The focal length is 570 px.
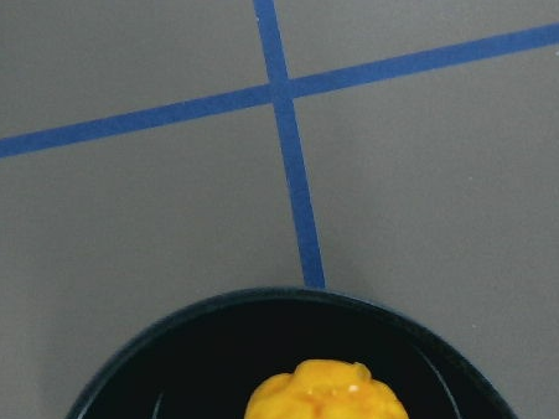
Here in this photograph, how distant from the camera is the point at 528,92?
0.276 metres

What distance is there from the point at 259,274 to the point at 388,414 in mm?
113

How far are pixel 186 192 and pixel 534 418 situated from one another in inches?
7.79

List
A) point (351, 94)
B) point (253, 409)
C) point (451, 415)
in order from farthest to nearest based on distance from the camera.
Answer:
point (351, 94), point (451, 415), point (253, 409)

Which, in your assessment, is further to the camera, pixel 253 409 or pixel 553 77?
pixel 553 77

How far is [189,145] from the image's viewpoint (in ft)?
0.956

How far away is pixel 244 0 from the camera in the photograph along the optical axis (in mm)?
294

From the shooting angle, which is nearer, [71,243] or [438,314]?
[438,314]

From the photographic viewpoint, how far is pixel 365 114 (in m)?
0.283

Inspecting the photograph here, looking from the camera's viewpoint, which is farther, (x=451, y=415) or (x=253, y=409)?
(x=451, y=415)

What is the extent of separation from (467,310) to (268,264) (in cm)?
9.8

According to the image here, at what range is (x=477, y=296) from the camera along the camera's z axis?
0.891 ft

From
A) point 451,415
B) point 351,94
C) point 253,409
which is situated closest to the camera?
point 253,409

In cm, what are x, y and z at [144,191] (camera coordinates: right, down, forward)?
(-6.9, -0.9, 29.2)

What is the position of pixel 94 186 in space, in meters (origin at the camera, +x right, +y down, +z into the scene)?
(-0.096, -0.012, 0.295)

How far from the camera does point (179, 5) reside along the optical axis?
29.7cm

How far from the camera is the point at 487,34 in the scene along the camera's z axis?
0.280 meters

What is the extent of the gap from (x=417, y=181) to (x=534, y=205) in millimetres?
56

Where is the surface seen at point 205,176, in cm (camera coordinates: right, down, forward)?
(-3.8, -1.7, 28.9)

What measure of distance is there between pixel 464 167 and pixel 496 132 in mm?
23

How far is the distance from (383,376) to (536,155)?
12.7 cm

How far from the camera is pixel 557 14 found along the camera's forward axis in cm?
27.7

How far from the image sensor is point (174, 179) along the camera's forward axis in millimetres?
291
